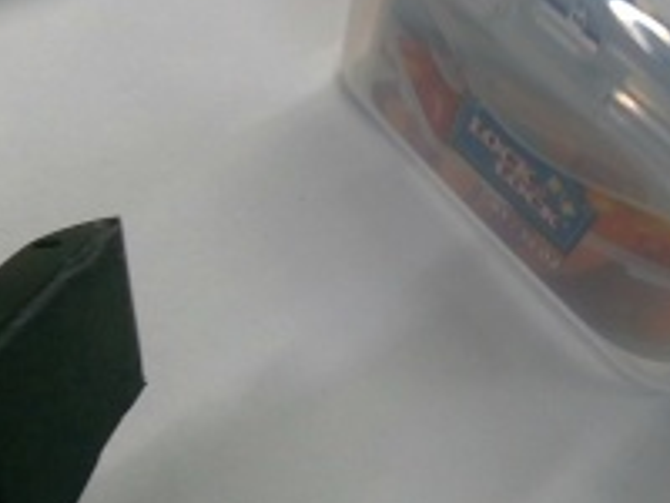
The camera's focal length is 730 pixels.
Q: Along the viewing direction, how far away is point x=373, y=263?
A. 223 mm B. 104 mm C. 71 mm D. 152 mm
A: D
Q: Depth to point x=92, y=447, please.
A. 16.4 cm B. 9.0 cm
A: B
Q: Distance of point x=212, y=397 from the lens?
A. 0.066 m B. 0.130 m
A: B
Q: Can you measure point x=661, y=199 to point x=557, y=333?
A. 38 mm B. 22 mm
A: A
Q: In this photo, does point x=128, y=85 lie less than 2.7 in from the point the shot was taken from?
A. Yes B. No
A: B
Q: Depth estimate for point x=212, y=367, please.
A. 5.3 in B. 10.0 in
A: A
